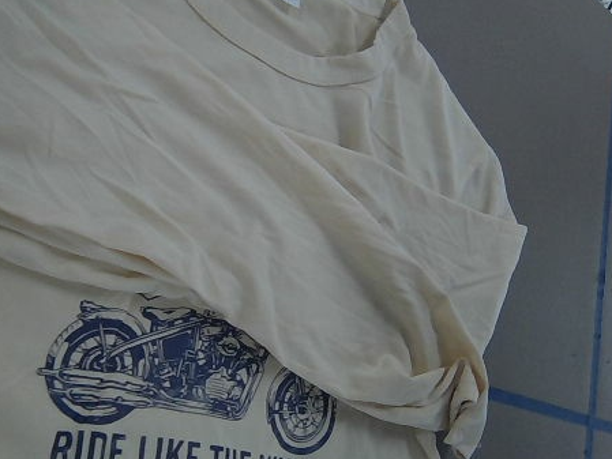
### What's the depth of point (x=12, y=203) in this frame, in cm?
27 cm

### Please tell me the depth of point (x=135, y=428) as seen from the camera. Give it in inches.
12 in

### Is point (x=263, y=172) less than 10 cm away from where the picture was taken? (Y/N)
N

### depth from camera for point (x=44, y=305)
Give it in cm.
28 cm

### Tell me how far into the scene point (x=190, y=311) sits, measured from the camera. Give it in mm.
326 mm

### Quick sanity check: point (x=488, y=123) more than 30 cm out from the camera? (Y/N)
Y

